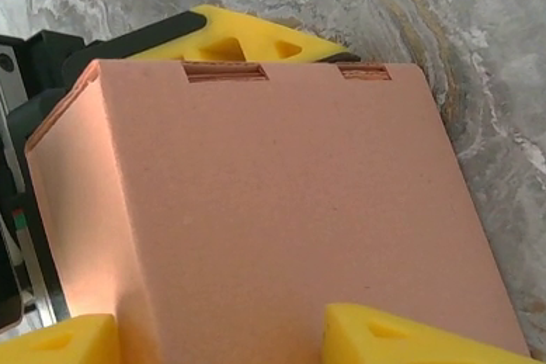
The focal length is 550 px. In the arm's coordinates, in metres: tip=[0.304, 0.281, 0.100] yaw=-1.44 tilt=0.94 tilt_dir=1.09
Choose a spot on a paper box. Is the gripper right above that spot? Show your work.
Paper box: pixel (282, 196)
Going straight down, the gripper lands at: (220, 333)
Gap right in the picture ≈ 0.002 m
Gap up in the picture ≈ 0.022 m
Picture right, in the arm's axes = (cos(yaw), sin(yaw)) = (cos(-1.44), sin(-1.44)) = (0.130, -0.991)
Picture up, in the arm's axes = (-sin(yaw), cos(yaw)) = (0.991, 0.130)
Move = gap right × picture right + gap up × picture up = 0.002 × (0.130, -0.991) + 0.022 × (0.991, 0.130) = (0.022, 0.001) m
Goal = tip + move = (0.304, 0.281) + (0.022, 0.001) = (0.326, 0.282) m
Length of the move = √(0.022² + 0.001²) = 0.022 m
Lined up (within 0.02 m)? 0.022 ≥ 0.02, so no
